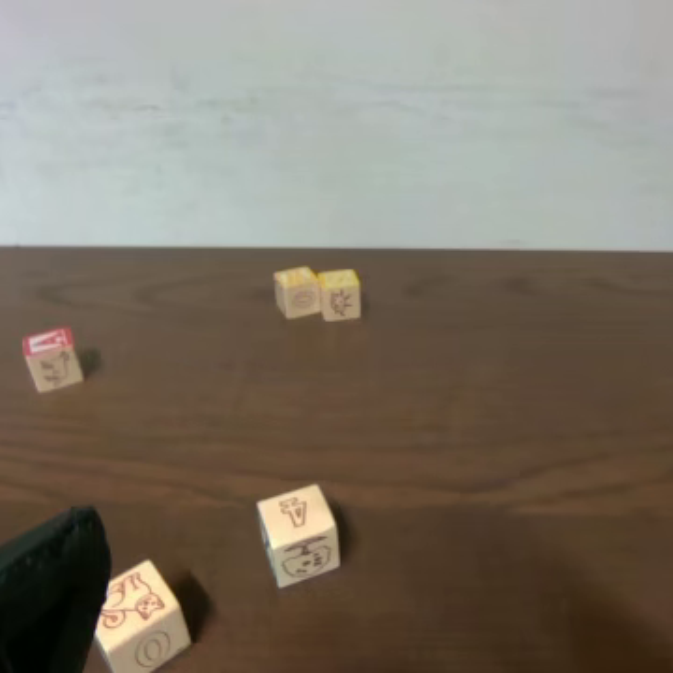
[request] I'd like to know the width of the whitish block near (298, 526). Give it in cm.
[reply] 3
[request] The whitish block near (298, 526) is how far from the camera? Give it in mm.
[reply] 274
